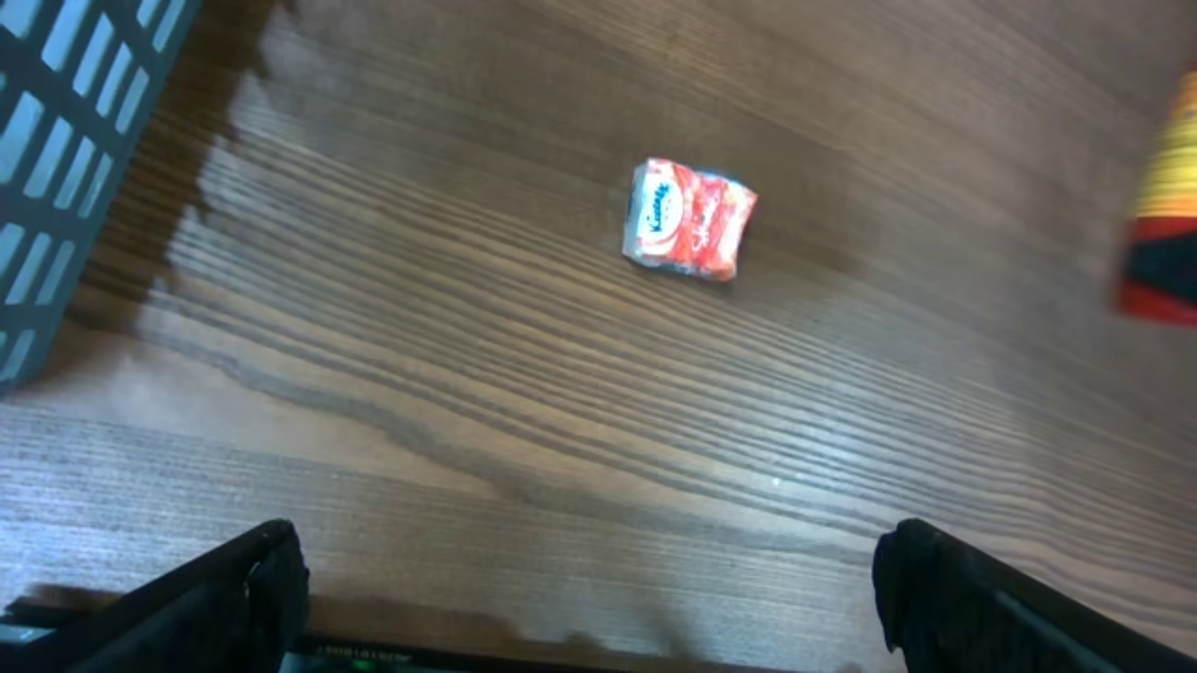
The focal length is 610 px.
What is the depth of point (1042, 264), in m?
0.46
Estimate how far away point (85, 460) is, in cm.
27.3
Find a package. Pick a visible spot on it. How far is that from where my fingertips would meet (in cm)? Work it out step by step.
Where the fingertips would meet: at (592, 552), depth ~ 9.5 cm
Package: at (692, 206), depth ~ 33.5 cm
Forward = object depth - fingertip depth = 33.5 - 9.5 = 24.0 cm
Right of the fingertips ~ 5.3 cm
Down from the fingertips ~ -10.6 cm
Straight-line distance = sqrt(forward**2 + right**2 + down**2) = sqrt(24.0**2 + 5.3**2 + (-10.6)**2) = 26.8 cm
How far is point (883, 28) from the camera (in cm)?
41.7
